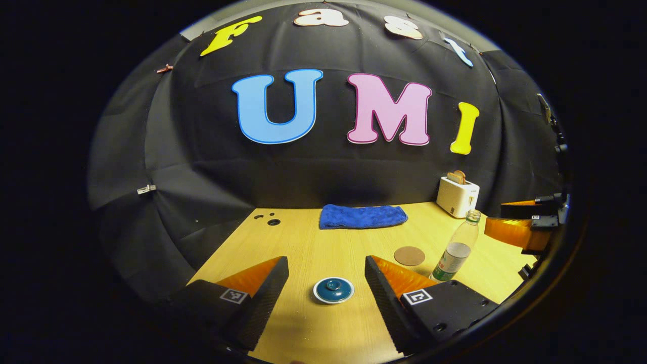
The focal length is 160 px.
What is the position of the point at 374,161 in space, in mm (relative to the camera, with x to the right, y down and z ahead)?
(196, -100, 594)

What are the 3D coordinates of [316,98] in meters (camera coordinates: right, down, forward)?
(-0.025, -0.339, 0.483)

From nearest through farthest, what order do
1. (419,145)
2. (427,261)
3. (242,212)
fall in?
(427,261)
(419,145)
(242,212)

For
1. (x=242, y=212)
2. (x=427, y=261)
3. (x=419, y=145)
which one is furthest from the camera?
(x=242, y=212)

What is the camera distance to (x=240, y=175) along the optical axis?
0.606 m

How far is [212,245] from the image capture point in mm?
616

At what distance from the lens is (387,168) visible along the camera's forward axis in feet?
1.994

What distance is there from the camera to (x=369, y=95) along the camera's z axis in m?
0.471

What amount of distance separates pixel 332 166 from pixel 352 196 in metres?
0.174

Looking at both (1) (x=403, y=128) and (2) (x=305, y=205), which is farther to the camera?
(2) (x=305, y=205)

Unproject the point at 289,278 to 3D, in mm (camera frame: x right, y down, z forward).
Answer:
(-85, 267, 328)

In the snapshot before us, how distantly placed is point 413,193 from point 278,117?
2.234 feet

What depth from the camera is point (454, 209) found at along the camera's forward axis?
1.678 feet

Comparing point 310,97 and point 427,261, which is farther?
point 310,97

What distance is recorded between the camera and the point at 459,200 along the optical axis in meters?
0.484

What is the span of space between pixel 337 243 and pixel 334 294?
24.5cm

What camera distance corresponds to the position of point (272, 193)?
2.173 feet

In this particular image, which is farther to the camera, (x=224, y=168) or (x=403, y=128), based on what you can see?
(x=224, y=168)

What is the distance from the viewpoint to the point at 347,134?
546 mm

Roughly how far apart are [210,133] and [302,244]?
605 mm

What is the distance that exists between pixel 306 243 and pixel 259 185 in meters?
0.341

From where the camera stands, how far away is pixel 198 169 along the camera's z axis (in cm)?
56.4

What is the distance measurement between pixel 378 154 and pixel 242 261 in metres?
0.627
